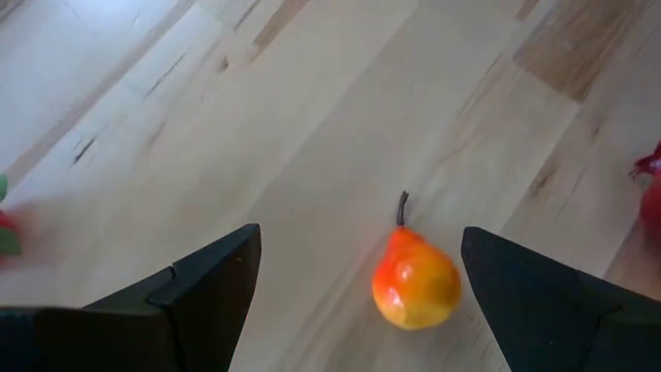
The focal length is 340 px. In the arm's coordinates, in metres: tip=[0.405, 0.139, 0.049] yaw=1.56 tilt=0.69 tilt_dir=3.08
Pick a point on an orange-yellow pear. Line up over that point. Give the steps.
Orange-yellow pear: at (415, 281)
Where the gripper would land: (355, 258)
Error right in the picture ≈ 0.017 m
Error up in the picture ≈ -0.011 m
Picture right, in the arm's axes = (cos(yaw), sin(yaw)) = (cos(1.56), sin(1.56)) = (0.011, 1.000)
Picture up, in the arm's axes = (-sin(yaw), cos(yaw)) = (-1.000, 0.011)
Move = error right · picture right + error up · picture up = 0.017 · (0.011, 1.000) + (-0.011) · (-1.000, 0.011) = (0.011, 0.017) m
Target = tip + move = (0.405, 0.139) + (0.011, 0.017) = (0.416, 0.156) m
Length of the move = √(0.011² + 0.017²) = 0.02025 m
Lined up already (within 0.02 m)? 0.02025 ≥ 0.02, so no
